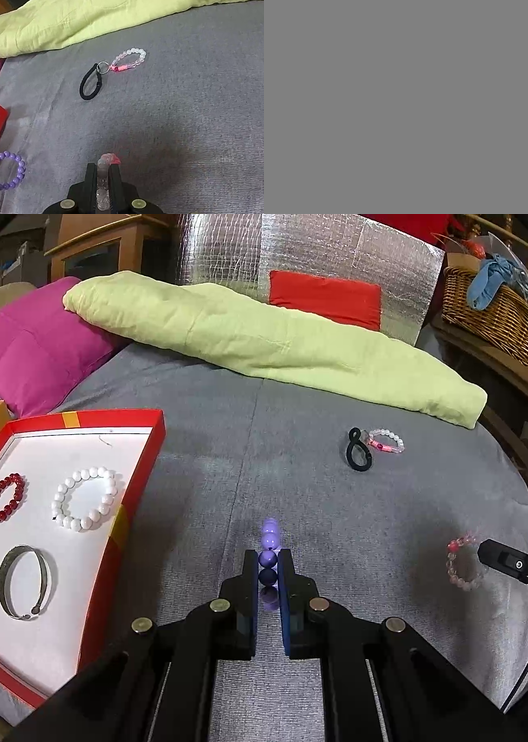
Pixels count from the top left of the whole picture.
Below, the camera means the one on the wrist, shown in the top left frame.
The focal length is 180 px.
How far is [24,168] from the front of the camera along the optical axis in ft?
0.690

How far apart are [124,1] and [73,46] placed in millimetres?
156

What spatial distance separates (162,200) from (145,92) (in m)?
0.127

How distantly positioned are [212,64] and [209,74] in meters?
0.018

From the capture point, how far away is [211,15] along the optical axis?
28.8 cm

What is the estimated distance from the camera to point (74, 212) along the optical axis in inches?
2.53

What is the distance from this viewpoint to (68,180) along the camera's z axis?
180mm

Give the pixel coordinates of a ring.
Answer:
(9, 170)

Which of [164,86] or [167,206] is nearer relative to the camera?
[167,206]

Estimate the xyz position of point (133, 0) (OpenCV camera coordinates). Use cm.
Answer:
(1.2, -22.8, 34.3)

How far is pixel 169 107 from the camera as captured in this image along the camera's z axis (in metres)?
0.197

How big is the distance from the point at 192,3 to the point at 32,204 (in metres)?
0.428

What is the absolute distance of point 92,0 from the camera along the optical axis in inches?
13.67

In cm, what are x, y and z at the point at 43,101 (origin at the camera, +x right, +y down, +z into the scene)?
(-15.8, -1.2, 29.9)

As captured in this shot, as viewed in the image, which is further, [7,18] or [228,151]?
[7,18]

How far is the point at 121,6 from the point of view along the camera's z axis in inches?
13.67

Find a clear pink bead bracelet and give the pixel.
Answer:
(107, 160)

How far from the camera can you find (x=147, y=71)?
244 mm

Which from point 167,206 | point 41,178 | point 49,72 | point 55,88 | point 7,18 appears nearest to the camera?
point 167,206
